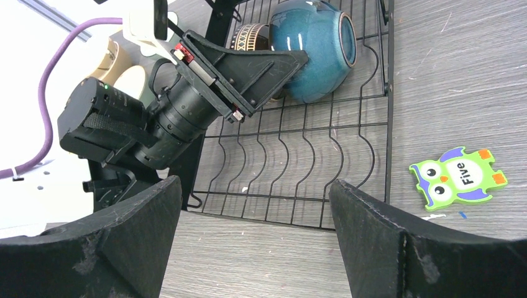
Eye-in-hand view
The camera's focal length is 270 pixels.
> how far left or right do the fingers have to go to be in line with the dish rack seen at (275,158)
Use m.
Right by 0.025 metres.
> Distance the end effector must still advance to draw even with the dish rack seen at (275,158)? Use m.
0.159 metres.
